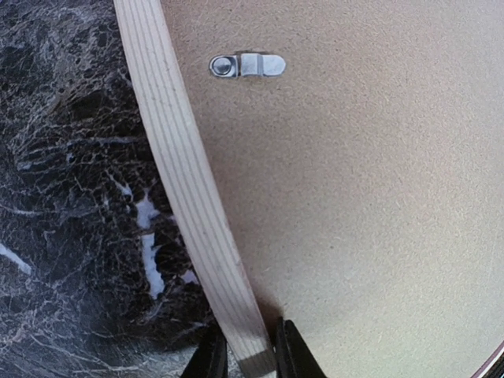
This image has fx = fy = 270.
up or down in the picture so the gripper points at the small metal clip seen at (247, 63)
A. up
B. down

A

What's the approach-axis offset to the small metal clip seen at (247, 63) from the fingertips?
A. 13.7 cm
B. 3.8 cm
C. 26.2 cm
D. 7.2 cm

B

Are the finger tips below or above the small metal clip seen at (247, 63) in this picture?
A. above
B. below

B

